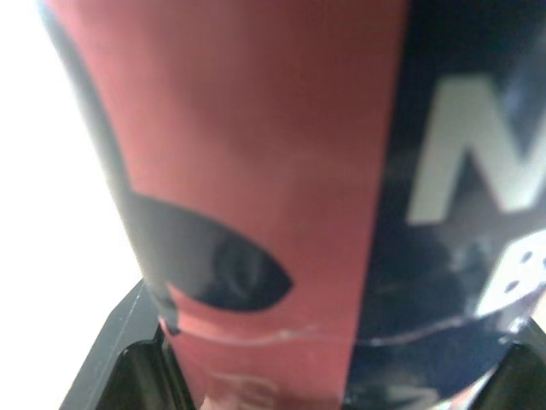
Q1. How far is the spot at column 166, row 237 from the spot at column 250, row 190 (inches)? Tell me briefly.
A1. Somewhere around 0.8 in.

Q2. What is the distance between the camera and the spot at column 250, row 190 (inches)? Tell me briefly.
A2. The spot at column 250, row 190 sits about 2.0 in away.

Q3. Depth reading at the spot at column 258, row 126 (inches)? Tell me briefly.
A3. About 1.9 in.

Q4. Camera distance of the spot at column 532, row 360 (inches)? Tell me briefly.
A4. It's roughly 2.5 in from the lens.

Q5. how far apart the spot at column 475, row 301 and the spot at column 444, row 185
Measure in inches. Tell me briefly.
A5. Estimated: 1.1 in.

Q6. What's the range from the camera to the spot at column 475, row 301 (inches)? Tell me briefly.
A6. Roughly 2.5 in from the viewpoint.

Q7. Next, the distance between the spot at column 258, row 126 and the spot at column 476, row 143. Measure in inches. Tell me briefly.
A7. I'd say 1.3 in.

